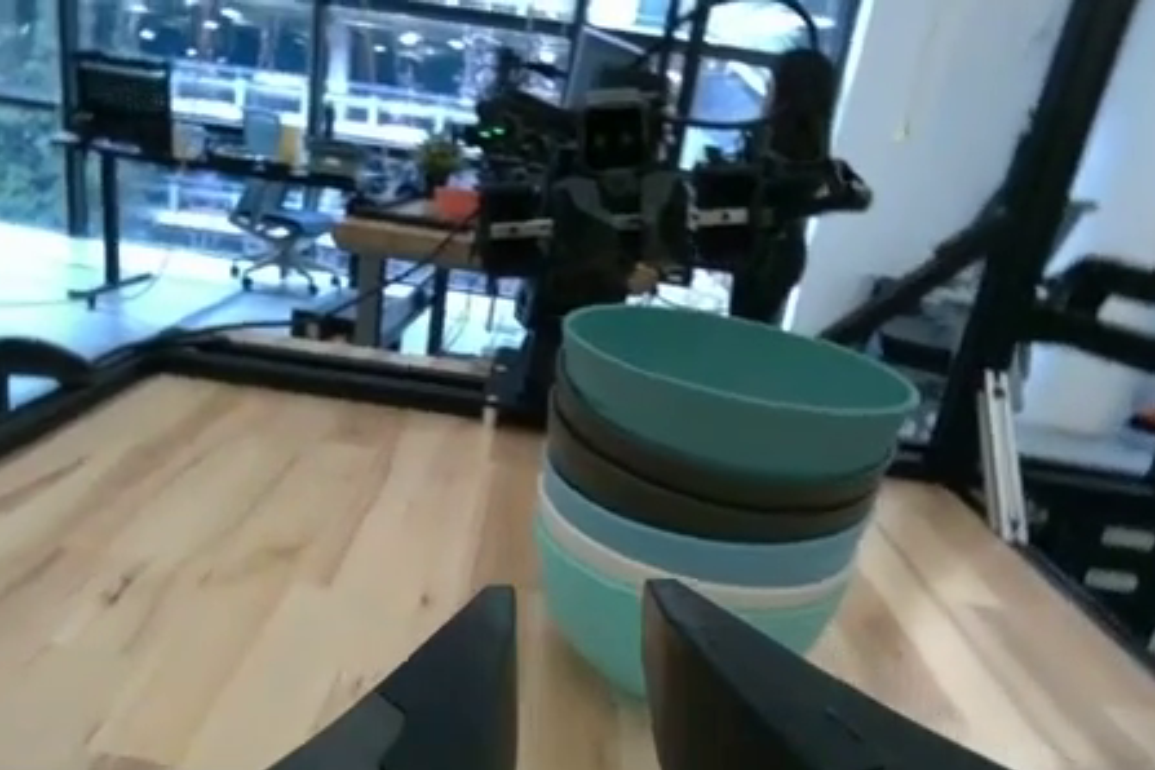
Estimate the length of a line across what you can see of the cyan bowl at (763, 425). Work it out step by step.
Actual span ≈ 13.1 cm
Opposite edges: (563, 346), (894, 438)
Span in pixels = √((894 - 563)² + (438 - 346)²) = 344 px
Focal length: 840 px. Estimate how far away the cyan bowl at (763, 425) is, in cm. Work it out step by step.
Depth = focal length × actual span / span in pixels = 840 × 13.1 / 344 = 32.0 cm
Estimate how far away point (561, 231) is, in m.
0.56
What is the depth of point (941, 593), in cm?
54.7
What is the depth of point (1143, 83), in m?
3.81
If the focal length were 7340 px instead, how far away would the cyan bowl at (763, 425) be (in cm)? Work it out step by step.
Depth = focal length × actual span / span in pixels = 7340 × 13.1 / 344 = 279.5 cm
